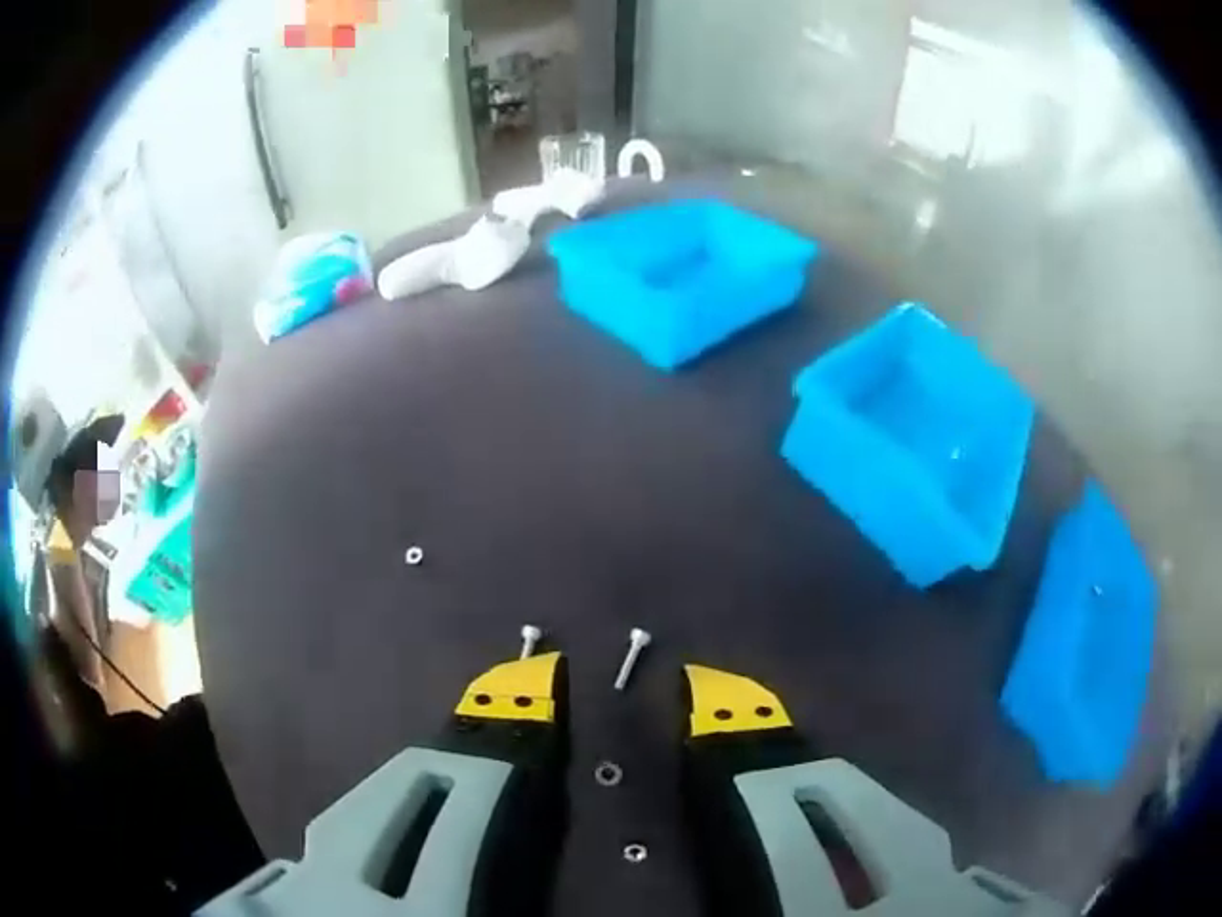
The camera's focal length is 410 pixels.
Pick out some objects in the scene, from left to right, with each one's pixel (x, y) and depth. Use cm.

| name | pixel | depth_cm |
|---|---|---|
| clear glass cup | [583, 151] | 39.0 |
| metal nut | [608, 774] | 12.0 |
| blue plastic bin | [671, 281] | 30.1 |
| blue plastic bin | [904, 425] | 22.0 |

